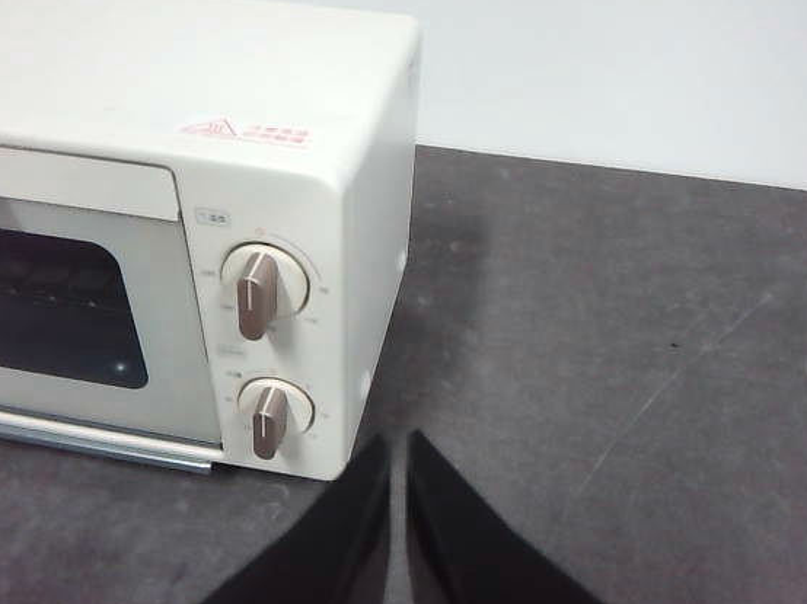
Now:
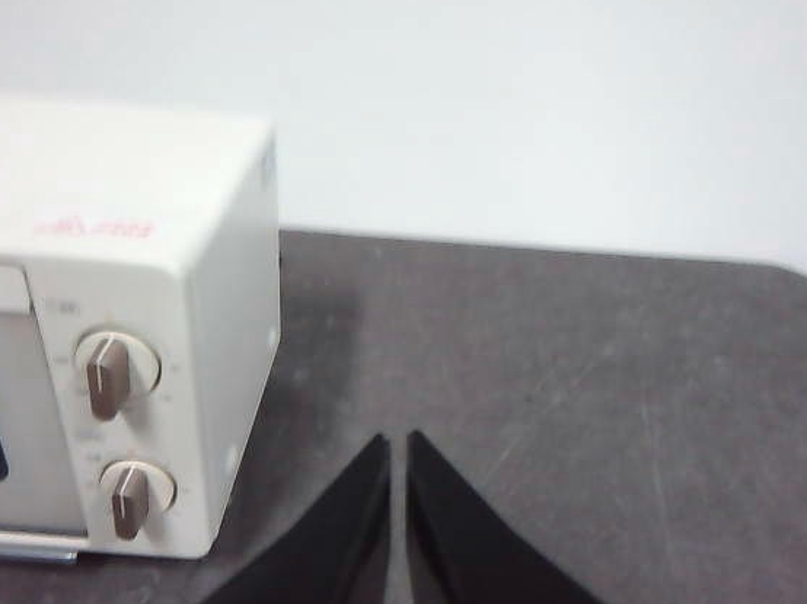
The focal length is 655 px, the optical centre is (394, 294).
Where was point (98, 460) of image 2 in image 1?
[238, 376]
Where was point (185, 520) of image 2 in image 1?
[321, 443]
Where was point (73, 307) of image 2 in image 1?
[224, 218]
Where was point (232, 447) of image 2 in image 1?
[365, 373]
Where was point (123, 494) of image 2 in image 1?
[264, 413]
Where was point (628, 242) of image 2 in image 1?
[793, 174]
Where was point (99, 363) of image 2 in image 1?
[251, 279]
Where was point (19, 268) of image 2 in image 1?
[169, 172]
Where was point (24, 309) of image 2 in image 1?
[172, 216]
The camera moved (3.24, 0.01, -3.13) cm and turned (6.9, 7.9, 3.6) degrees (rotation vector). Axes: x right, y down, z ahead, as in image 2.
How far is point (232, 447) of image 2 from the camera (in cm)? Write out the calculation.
In image 1: (365, 373)
Lens distortion: small
With the camera's turn undone = (365, 373) rotated by (-6.9, -7.9, -3.6) degrees = (279, 461)
Disparity in x = 279 - 232 = 47 px
Pixels from centre = 279 - 394 = -115 px
Depth = (focal length * move right - pixels from centre * move ahead) / disparity = (655 * 3.24 - (-115) * (-3.13)) / 47 = (2122.2 - 359.95) / 47 = 1762.25 / 47 = 37.5 cm
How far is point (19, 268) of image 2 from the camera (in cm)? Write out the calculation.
In image 1: (169, 172)
Lens distortion: small
With the camera's turn undone = (169, 172) rotated by (-6.9, -7.9, -3.6) degrees = (61, 265)
Disparity in x = 61 - 19 = 42 px
Pixels from centre = 61 - 394 = -333 px
Depth = (focal length * move right - pixels from centre * move ahead) / disparity = (655 * 3.24 - (-333) * (-3.13)) / 42 = (2122.2 - 1042.29) / 42 = 1079.91 / 42 = 25.7 cm
